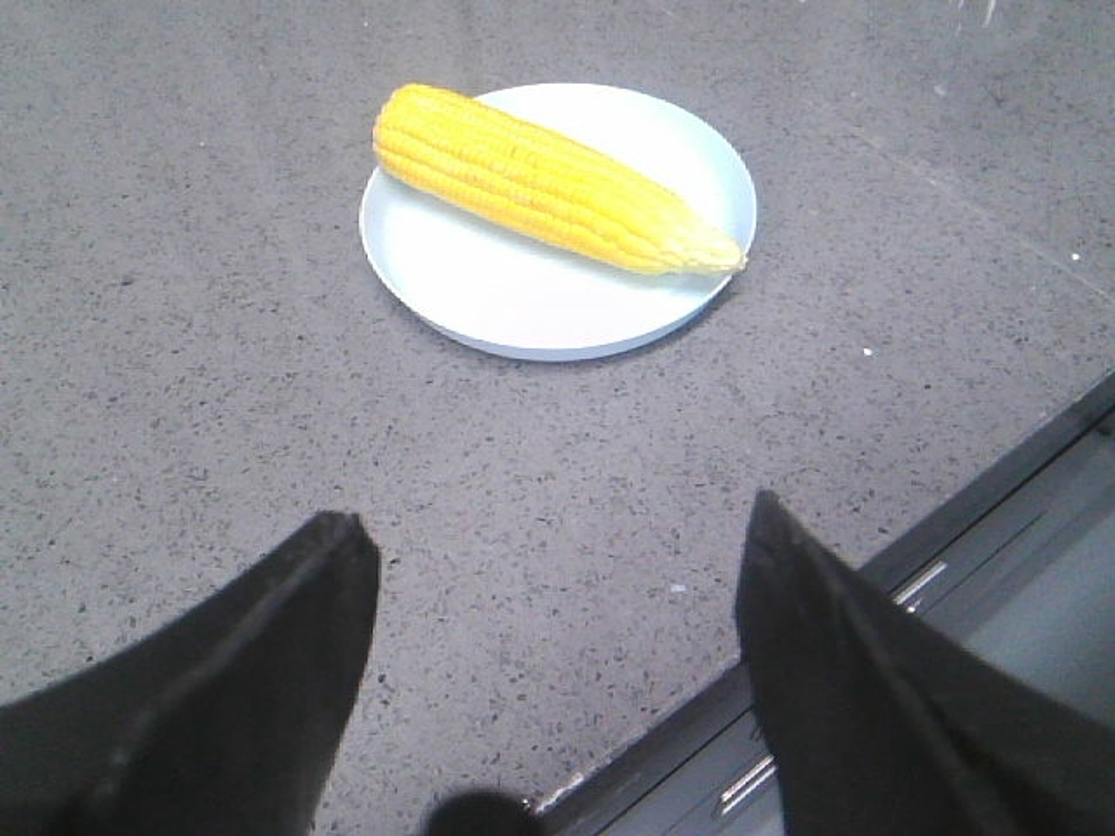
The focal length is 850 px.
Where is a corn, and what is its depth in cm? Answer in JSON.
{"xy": [500, 166], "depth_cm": 37.1}
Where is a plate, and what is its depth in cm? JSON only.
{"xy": [516, 296], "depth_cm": 38.1}
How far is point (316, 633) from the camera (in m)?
0.097
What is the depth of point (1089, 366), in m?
0.352
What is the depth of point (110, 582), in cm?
30.7
